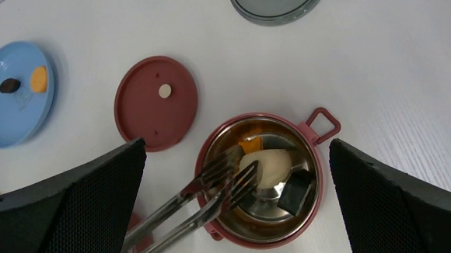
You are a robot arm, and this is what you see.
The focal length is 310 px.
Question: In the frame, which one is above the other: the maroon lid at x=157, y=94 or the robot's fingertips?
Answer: The maroon lid at x=157, y=94

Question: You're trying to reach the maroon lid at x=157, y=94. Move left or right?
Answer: Left

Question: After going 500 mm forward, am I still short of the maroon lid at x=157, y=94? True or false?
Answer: False

